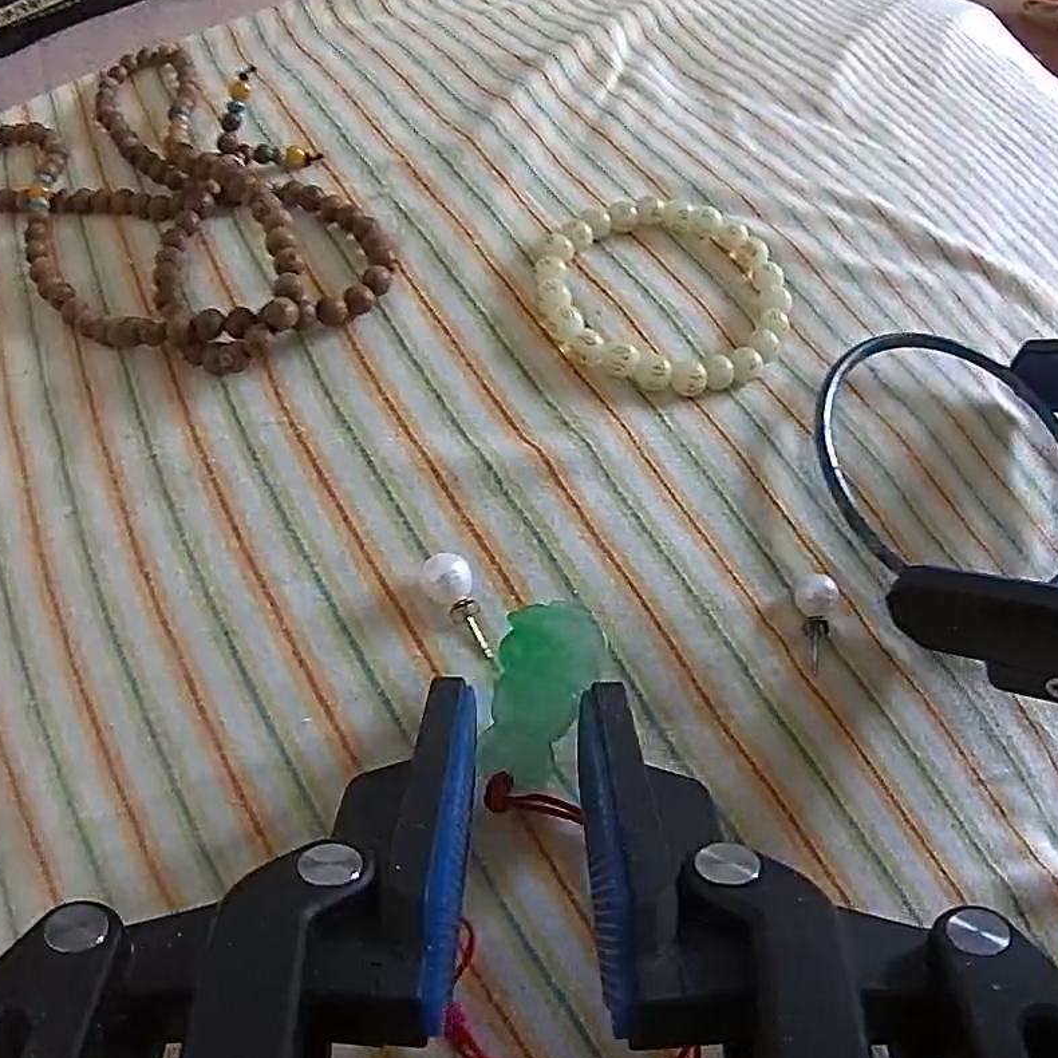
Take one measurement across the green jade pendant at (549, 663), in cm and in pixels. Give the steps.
True size ≈ 2.8 cm
Endpoints: (509, 774), (572, 603)
Apparent size = sqrt((572 - 509)^2 + (774 - 603)^2) = 182 px
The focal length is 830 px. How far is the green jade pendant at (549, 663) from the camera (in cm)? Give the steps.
Distance from the camera = focal length * true size / apparent size = 830 * 2.8 / 182 = 12.8 cm
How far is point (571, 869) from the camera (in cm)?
11.9
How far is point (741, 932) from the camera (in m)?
0.066
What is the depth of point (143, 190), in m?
0.195
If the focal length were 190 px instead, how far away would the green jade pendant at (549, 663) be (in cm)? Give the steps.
Distance from the camera = focal length * true size / apparent size = 190 * 2.8 / 182 = 2.9 cm
